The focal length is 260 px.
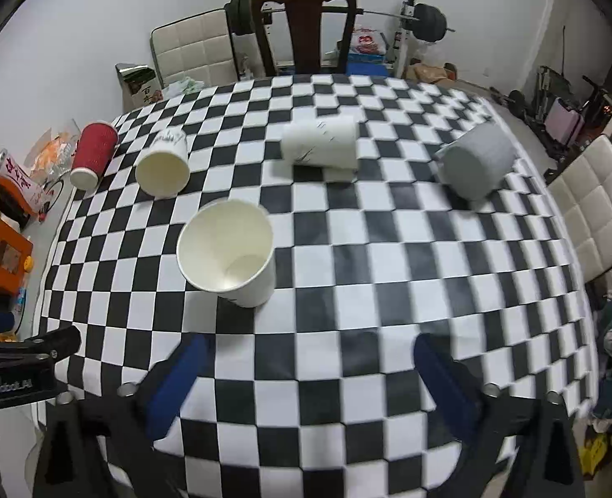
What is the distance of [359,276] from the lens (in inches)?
10.16

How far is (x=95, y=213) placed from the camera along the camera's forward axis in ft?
1.05

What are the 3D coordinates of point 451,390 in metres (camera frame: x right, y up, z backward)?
(0.053, -0.051, -0.073)

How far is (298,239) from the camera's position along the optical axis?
0.918ft

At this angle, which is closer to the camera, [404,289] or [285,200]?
[404,289]

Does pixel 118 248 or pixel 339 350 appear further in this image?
pixel 118 248

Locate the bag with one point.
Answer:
(17, 179)

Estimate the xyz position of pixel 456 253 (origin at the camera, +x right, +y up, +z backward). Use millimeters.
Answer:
(177, -3, -266)

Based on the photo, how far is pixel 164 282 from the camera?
26.3 cm

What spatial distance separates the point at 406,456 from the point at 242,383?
17.7 centimetres

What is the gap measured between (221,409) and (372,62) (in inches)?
84.24

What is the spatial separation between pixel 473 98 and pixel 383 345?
616 mm

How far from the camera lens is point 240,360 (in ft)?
0.73

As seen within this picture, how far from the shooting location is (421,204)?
298mm

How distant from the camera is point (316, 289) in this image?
253mm

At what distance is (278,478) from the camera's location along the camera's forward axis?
167 mm

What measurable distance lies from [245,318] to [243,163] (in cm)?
21.2
